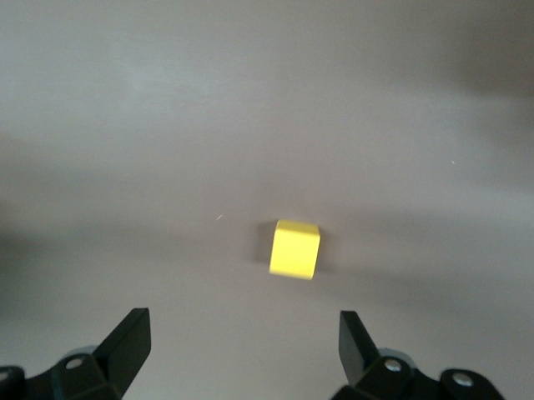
The physical width of the yellow block at (295, 243) comes out to 5cm.
The yellow block at (295, 243) is at a depth of 36cm.
